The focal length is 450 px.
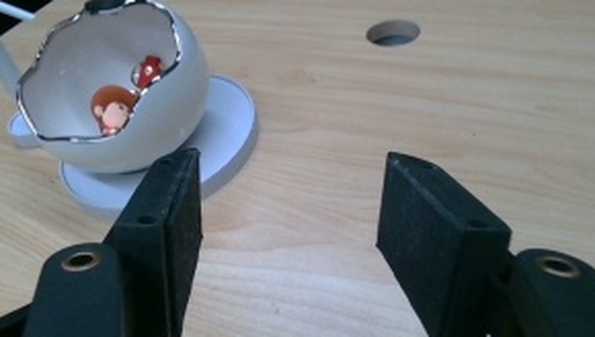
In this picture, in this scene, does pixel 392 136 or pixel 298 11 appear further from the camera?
pixel 298 11

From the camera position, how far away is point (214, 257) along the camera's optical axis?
282 millimetres

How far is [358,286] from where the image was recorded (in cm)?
25.6

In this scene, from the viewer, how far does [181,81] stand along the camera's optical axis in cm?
28.6

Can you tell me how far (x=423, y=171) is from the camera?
0.097 meters

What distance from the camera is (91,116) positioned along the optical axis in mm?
351

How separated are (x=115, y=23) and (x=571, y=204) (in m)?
0.340

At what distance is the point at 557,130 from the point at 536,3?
0.580 ft

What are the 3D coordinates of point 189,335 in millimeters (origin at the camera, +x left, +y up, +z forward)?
(61, -95, 247)

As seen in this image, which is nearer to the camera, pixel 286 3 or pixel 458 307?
pixel 458 307

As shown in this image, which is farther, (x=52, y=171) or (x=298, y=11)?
(x=298, y=11)

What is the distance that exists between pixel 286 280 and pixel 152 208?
19.7cm

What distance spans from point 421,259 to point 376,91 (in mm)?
303

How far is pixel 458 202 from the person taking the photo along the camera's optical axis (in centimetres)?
8.4

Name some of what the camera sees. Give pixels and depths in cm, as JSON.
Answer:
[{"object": "shell", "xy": [113, 95], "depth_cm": 32.4}]

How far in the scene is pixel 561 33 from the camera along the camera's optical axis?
0.394 meters

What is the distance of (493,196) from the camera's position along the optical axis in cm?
28.7

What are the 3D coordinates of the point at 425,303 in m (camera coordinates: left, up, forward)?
(-0.024, -0.026, 0.087)
